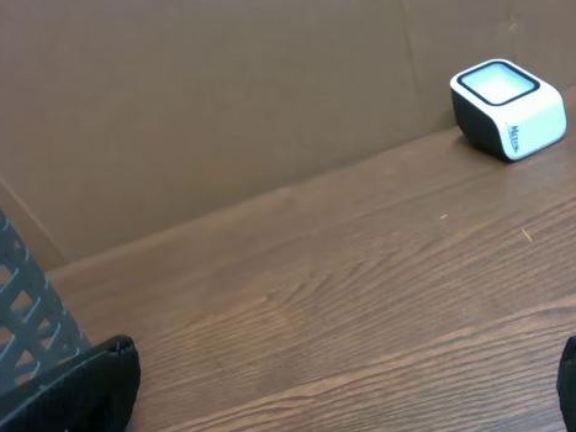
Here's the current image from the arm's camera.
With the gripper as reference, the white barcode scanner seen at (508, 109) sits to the right.
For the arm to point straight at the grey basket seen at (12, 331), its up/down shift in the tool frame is 78 mm down.
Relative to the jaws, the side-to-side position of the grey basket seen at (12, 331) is 177 mm to the left.
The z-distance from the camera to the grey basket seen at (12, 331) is 214 mm.
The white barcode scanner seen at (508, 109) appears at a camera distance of 458 mm.
